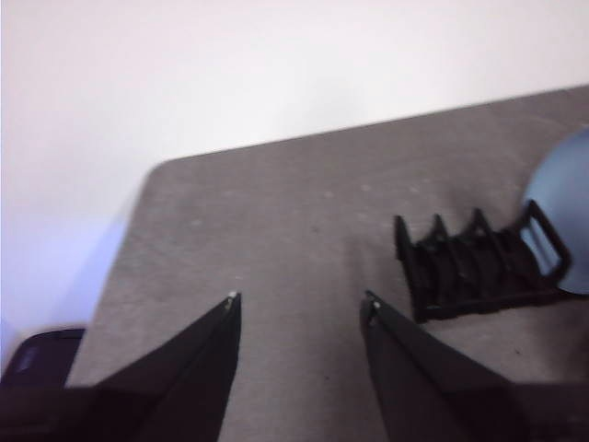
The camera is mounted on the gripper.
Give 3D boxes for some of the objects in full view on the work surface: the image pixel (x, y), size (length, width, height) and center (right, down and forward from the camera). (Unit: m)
1. black dish rack: [479, 269]; [0.192, 0.117, 0.078]; [0.235, 0.049, 0.530] m

